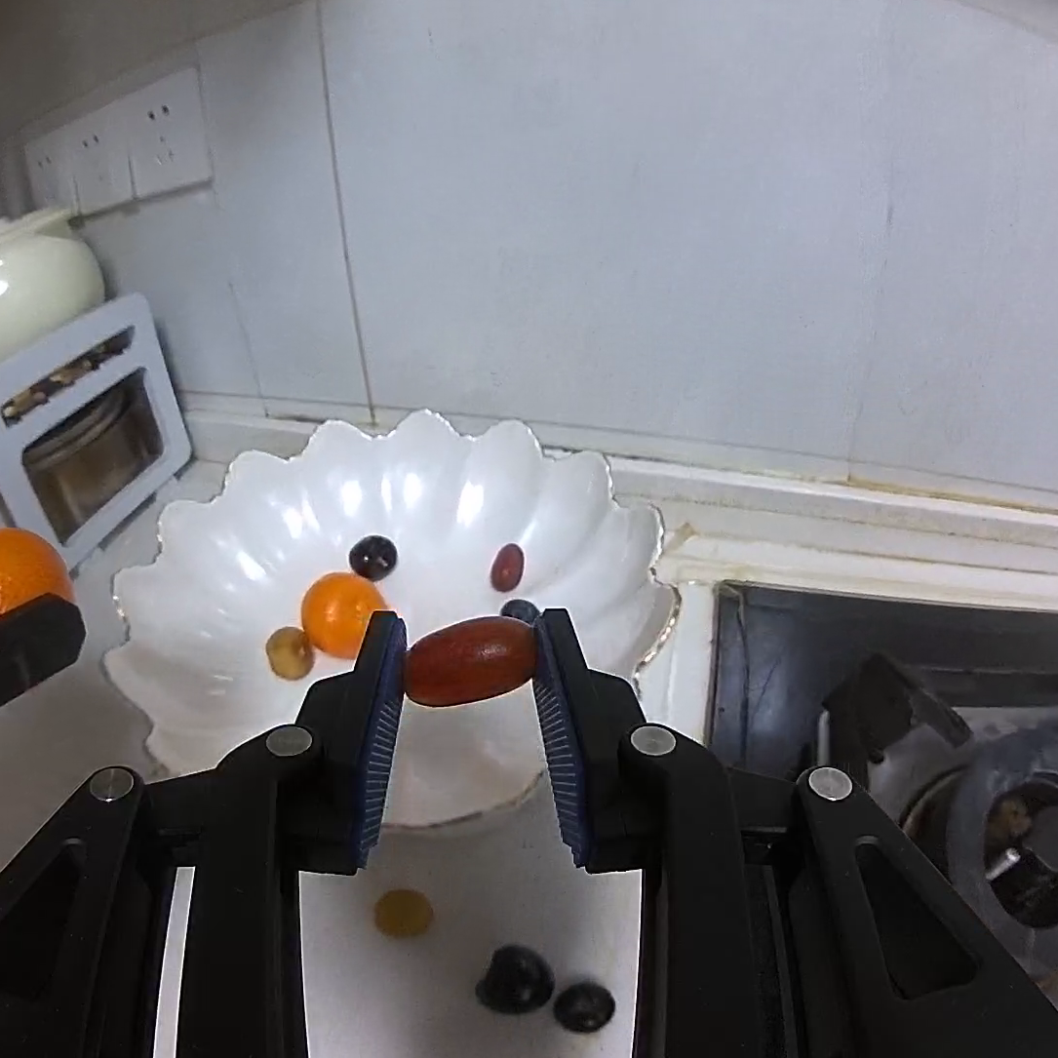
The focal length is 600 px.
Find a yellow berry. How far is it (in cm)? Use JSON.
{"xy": [404, 912], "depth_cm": 19.5}
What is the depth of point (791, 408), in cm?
33.4
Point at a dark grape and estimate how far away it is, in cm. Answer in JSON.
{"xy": [374, 556], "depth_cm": 35.2}
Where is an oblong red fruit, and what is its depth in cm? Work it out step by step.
Location: (469, 661)
Endpoints: (460, 622), (479, 702)
Size in the image = sqrt((479 - 460)^2 + (702 - 622)^2) = 82 px
Physical size: about 1.7 cm
Distance from the camera = focal length * physical size / size in the image = 600 * 1.7 / 82 = 12.4 cm
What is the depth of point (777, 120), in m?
0.248
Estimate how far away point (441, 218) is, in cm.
34.7
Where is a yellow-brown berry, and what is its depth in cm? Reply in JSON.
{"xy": [290, 653], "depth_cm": 28.7}
